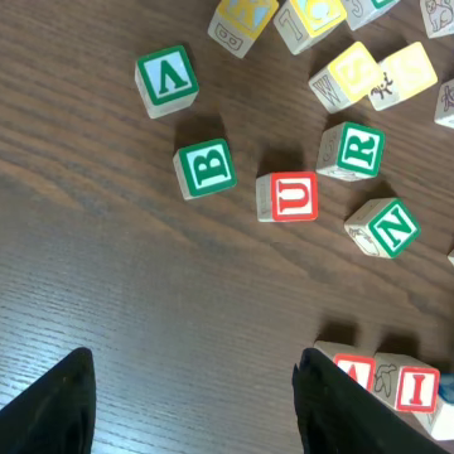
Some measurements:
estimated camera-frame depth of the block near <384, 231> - 264 millimeters
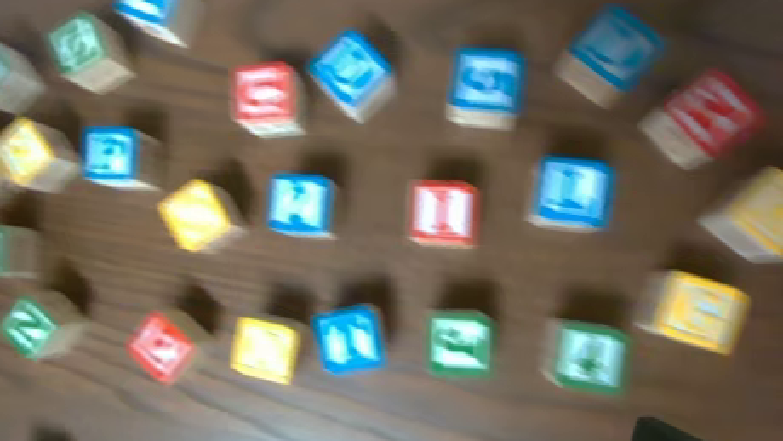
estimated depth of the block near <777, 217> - 250 millimeters
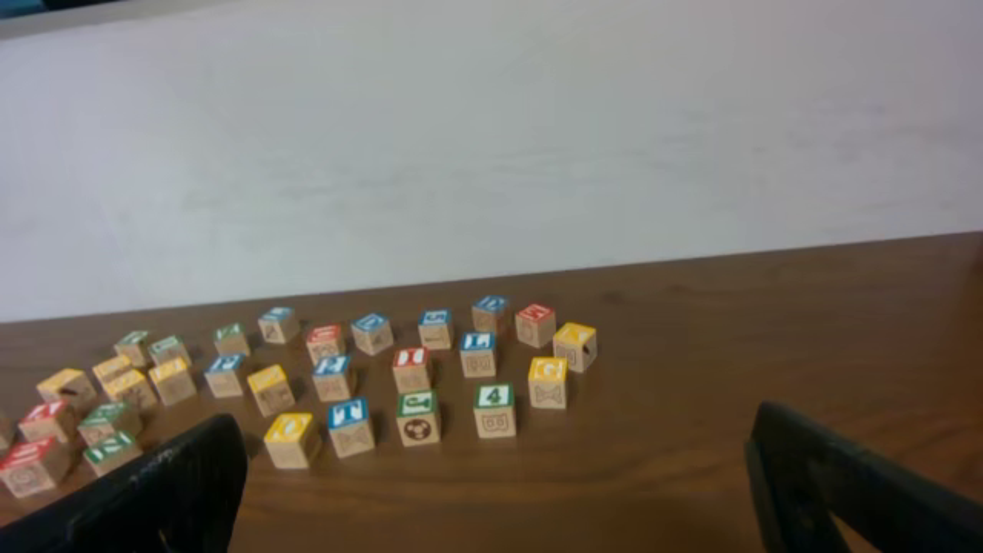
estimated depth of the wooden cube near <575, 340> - 446 millimeters
